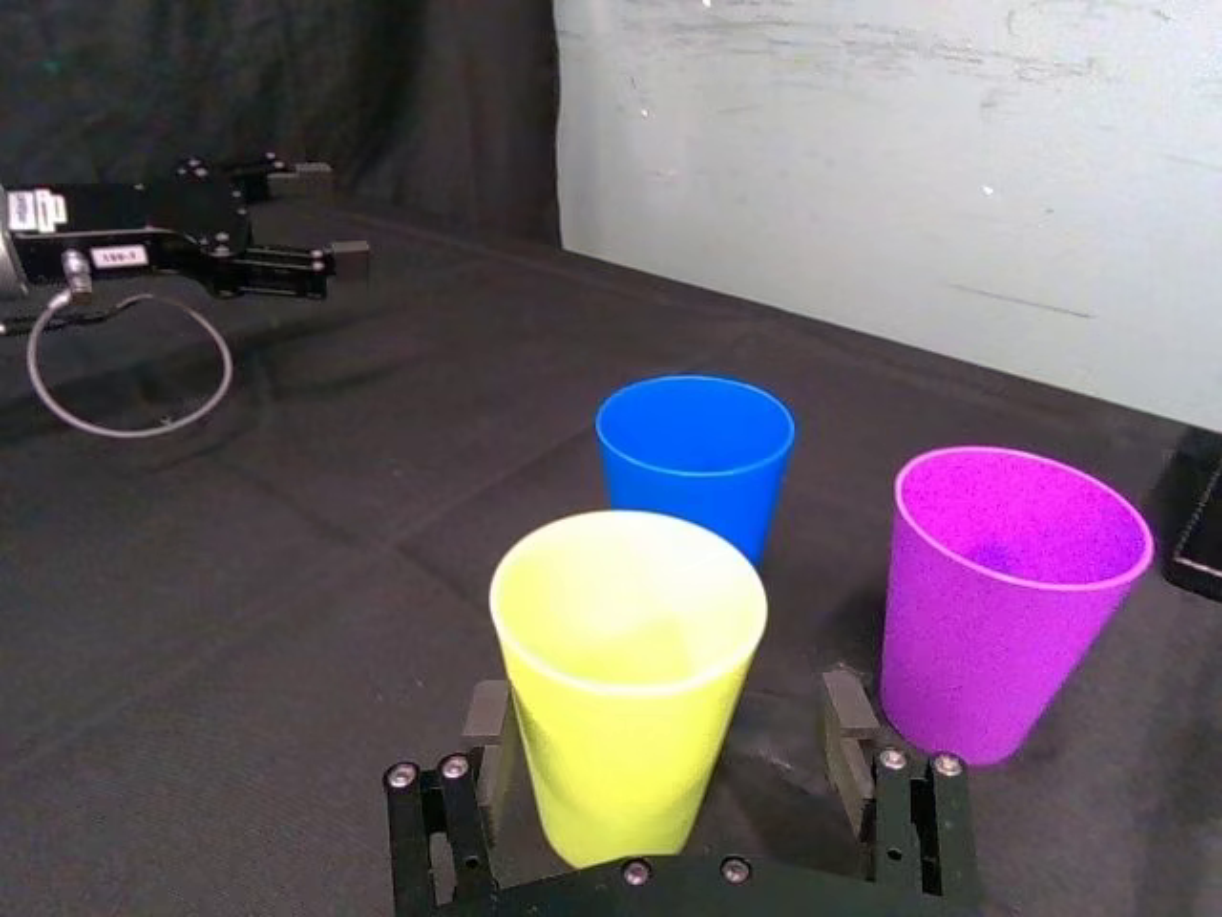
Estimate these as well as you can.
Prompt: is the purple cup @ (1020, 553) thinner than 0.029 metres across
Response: no

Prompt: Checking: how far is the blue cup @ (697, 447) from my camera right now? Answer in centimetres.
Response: 28.0 centimetres

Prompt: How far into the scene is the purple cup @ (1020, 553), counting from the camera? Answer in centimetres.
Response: 23.5 centimetres

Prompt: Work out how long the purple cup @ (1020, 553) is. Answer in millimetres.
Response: 91 millimetres

